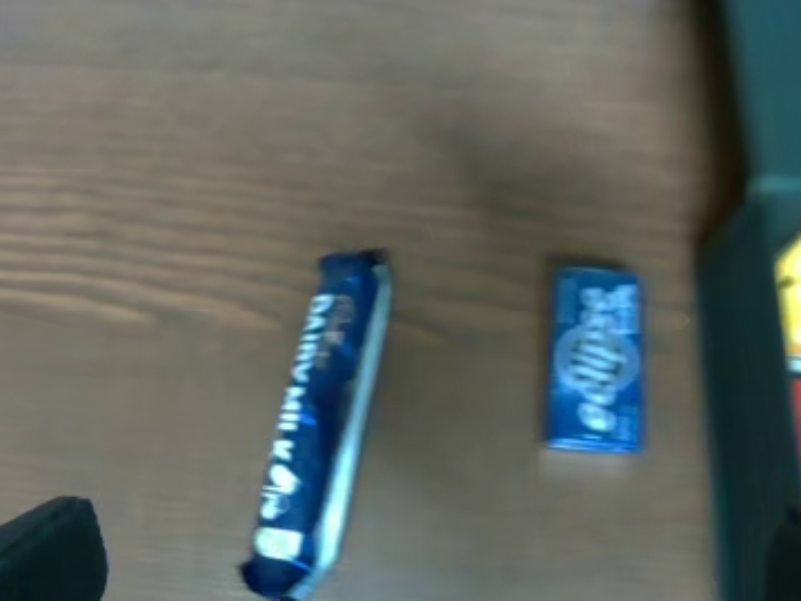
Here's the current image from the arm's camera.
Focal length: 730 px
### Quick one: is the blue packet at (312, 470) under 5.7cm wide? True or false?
True.

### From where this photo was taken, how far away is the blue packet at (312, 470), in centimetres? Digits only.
28.8

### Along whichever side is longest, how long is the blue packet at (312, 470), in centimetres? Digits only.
14.5

